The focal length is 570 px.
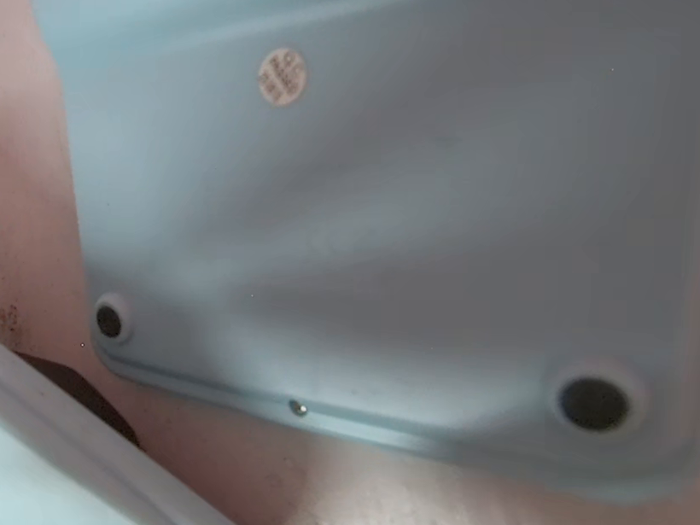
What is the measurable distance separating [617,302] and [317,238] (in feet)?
0.143

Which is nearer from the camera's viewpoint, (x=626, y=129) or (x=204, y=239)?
(x=626, y=129)

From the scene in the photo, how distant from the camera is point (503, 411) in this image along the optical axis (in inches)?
4.20

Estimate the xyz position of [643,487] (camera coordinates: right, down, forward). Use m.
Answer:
(0.041, 0.033, 0.109)

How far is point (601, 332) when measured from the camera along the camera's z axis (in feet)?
0.329

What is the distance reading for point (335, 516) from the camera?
133 mm

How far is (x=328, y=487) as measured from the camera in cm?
13.3

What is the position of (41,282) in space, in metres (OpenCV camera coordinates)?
(-0.093, 0.005, 0.159)

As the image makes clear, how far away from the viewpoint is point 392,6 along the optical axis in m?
0.097

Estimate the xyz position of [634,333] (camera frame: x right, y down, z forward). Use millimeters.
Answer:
(36, 10, 99)

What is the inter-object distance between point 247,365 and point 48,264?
0.265ft

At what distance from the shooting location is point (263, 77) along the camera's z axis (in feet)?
0.347

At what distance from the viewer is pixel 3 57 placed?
0.520ft

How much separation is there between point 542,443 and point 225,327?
5.8 centimetres

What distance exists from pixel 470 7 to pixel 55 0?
7.9cm

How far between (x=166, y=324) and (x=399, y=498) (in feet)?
0.195

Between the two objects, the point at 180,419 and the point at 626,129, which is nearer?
the point at 626,129

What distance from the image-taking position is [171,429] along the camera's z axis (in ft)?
0.480

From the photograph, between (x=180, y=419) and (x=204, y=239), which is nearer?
(x=204, y=239)

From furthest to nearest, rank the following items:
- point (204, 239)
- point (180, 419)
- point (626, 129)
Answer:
point (180, 419) → point (204, 239) → point (626, 129)

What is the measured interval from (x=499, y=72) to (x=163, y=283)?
0.072 metres

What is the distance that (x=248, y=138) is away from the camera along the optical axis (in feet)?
0.360

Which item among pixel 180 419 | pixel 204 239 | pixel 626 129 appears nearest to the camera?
pixel 626 129
